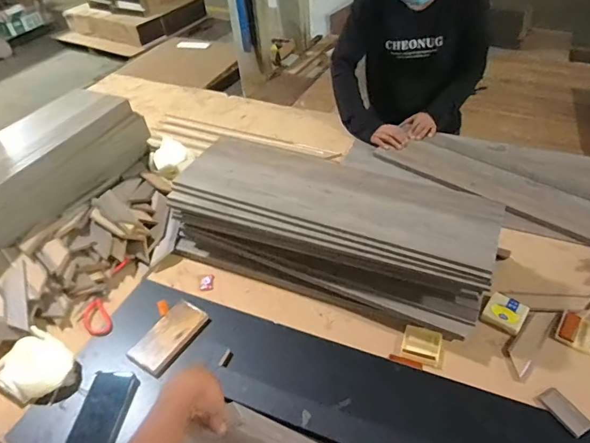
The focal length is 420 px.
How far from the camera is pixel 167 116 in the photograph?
1500 millimetres

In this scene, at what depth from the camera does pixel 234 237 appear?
940 mm

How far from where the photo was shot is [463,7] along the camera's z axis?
1195 mm

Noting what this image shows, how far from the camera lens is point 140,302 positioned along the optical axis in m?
0.937

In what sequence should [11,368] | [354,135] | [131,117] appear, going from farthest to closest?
[354,135]
[131,117]
[11,368]

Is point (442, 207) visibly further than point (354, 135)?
No

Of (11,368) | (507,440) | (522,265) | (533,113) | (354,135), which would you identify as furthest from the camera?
(533,113)

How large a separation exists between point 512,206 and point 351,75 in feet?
2.102

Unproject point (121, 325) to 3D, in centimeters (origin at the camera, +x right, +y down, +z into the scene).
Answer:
(-35.8, 21.4, 89.5)

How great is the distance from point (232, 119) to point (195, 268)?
2.176ft

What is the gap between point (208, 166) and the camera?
0.965 meters

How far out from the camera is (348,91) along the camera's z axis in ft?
4.476

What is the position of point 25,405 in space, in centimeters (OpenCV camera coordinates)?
(-48.3, 32.9, 78.4)

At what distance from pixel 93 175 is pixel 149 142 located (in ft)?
0.697

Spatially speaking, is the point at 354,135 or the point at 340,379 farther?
the point at 354,135

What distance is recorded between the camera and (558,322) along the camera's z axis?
0.813 meters

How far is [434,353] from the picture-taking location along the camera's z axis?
2.620 feet

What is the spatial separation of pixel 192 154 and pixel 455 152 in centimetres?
76.6

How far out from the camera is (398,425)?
69.6 cm

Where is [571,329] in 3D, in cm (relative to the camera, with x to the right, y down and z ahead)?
(53.8, 21.1, 80.3)

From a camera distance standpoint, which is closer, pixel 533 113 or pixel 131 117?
pixel 131 117

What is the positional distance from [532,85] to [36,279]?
261.9cm

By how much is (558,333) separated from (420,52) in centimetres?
90.2
